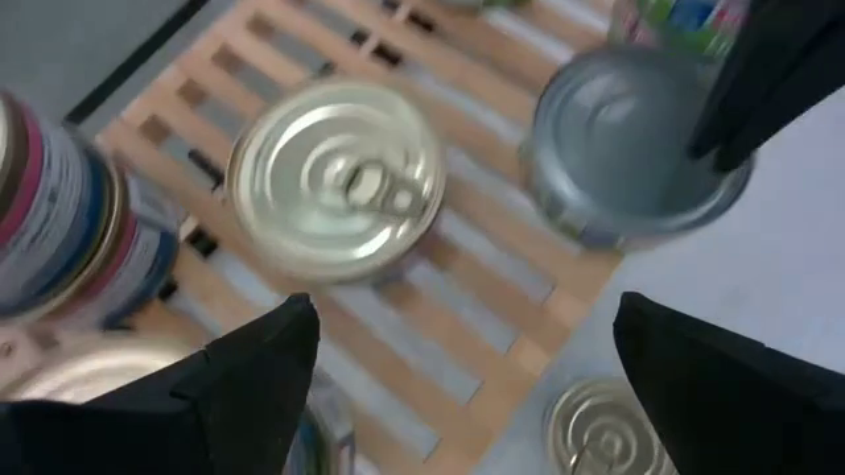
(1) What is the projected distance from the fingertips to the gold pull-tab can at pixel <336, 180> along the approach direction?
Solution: approximately 7.1 cm
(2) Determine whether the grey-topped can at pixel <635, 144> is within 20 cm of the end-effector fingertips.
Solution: yes
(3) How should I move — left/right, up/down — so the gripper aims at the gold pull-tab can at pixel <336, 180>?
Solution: left: 4.6 cm and up: 2.0 cm
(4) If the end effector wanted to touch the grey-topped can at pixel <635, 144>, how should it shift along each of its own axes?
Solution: right: 7.0 cm, up: 3.5 cm and forward: 6.9 cm
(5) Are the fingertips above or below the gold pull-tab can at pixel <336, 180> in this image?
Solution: below
